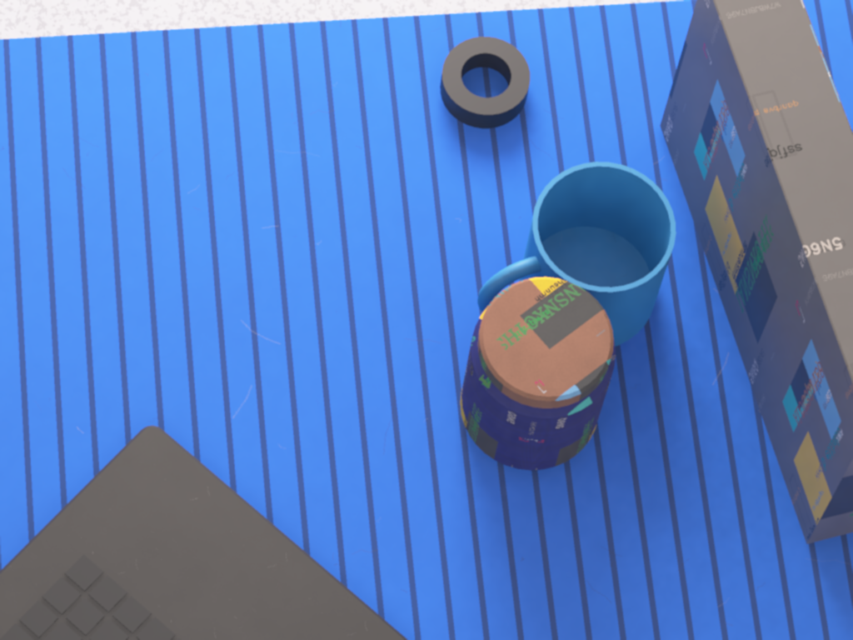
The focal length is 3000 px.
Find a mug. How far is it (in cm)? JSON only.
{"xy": [599, 242], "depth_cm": 186.5}
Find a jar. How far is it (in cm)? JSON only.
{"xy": [537, 373], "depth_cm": 171.1}
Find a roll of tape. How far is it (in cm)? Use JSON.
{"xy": [496, 60], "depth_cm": 190.2}
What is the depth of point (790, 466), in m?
1.792
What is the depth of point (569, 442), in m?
1.771
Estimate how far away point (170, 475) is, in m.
1.776
